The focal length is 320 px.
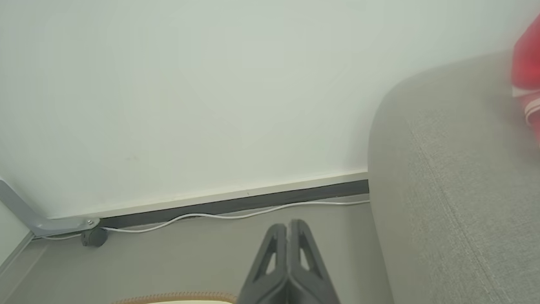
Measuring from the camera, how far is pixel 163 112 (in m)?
0.75

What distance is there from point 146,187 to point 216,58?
423mm

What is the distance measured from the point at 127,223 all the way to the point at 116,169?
0.625 feet

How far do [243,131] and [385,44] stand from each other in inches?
13.76

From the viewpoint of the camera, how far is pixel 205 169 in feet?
2.74

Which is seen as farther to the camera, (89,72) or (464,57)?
(89,72)

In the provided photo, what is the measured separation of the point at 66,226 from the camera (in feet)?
2.99

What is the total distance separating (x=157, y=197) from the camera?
0.90 meters

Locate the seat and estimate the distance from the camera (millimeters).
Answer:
(516, 254), 198 millimeters

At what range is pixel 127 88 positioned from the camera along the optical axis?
0.73 m

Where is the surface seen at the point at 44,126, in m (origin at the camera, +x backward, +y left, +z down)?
(-0.794, 0.547, -0.060)

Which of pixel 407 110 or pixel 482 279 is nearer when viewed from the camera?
pixel 482 279

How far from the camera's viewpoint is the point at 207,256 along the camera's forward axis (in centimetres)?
76.5

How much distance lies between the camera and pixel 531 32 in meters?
0.28

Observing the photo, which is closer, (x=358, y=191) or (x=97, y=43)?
(x=97, y=43)

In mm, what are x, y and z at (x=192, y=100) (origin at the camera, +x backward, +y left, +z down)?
(-731, 173, -111)

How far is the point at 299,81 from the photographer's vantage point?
0.69 m

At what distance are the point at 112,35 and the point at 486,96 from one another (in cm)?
65.3
